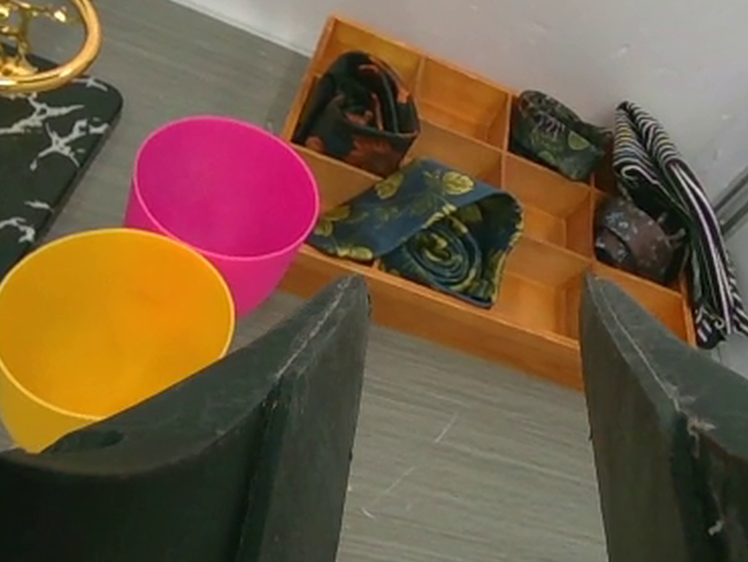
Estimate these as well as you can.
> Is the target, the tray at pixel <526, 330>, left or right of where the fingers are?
right
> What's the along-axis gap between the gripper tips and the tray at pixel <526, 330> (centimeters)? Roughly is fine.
About 20 cm, forward only.
